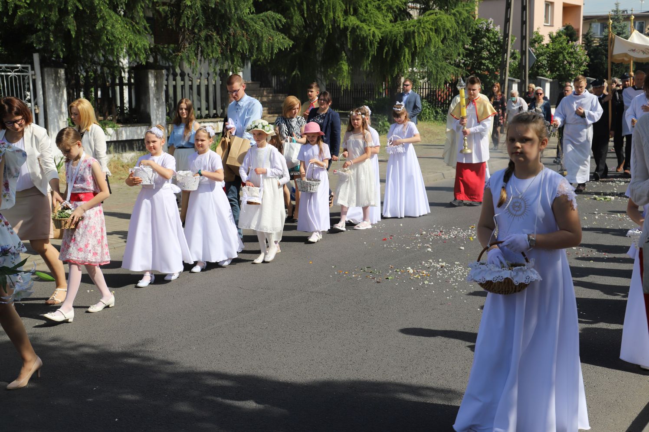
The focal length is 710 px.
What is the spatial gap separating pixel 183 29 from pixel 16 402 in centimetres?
1266

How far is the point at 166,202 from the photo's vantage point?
7410 mm

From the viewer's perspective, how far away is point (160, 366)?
17.2ft

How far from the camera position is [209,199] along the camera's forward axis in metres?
8.08

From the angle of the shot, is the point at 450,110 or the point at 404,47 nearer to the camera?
the point at 450,110

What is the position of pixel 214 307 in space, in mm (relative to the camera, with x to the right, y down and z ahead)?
(-1040, 867, 6723)

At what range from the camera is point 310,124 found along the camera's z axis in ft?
31.3

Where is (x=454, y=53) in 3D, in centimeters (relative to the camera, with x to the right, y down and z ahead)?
(472, -593, 2592)

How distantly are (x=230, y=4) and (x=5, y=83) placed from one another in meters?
4.85

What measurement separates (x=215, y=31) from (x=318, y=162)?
7754 mm

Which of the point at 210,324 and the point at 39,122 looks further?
the point at 39,122

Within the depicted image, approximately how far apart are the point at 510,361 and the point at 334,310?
2879mm

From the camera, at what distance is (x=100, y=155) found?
8.04 meters

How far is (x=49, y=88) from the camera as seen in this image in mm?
14508

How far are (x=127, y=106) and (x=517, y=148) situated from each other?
48.2ft

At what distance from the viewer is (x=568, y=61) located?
38688 millimetres

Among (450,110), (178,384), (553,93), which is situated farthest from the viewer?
(553,93)

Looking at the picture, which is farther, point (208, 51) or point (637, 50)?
point (637, 50)

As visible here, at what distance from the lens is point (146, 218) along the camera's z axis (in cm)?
737

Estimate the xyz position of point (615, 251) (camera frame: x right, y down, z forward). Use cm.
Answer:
(370, 45, 906)

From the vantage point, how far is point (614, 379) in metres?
5.00

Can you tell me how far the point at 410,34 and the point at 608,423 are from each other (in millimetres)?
19313

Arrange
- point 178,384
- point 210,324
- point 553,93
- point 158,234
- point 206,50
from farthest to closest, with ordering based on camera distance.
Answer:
point 553,93, point 206,50, point 158,234, point 210,324, point 178,384
